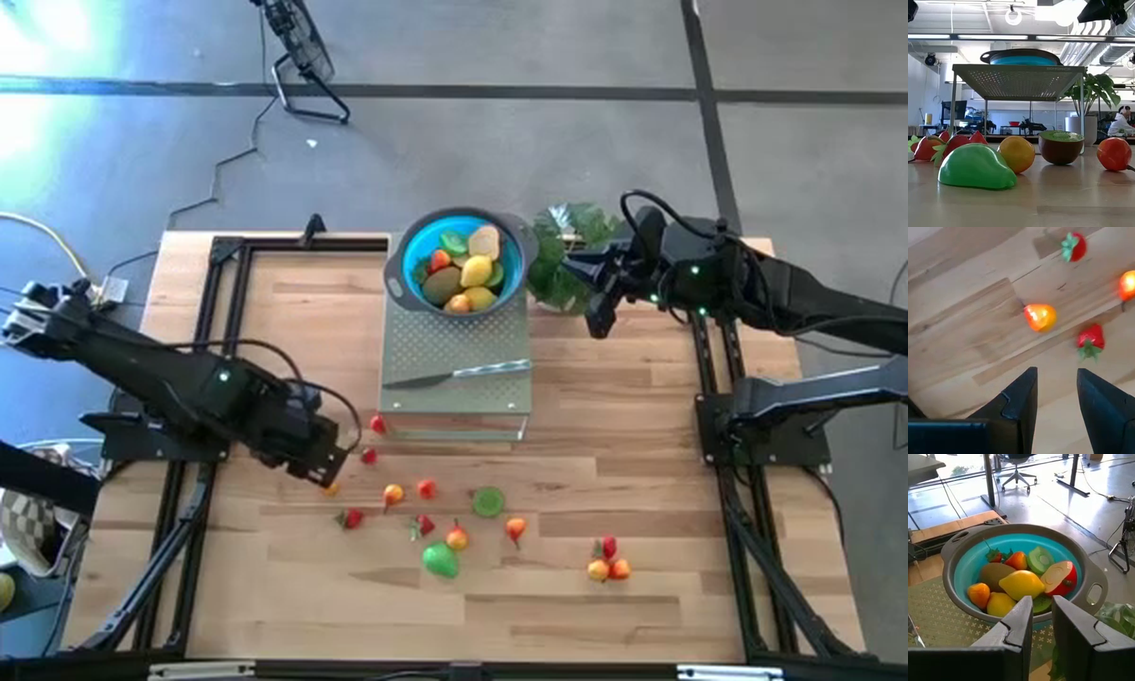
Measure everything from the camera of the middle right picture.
Relative to the gripper, how far over to the left or right is the fruit at pixel (1089, 340)? Use a full sentence.
=> Taken left-right from the claw, the fruit at pixel (1089, 340) is located 49 millimeters right.
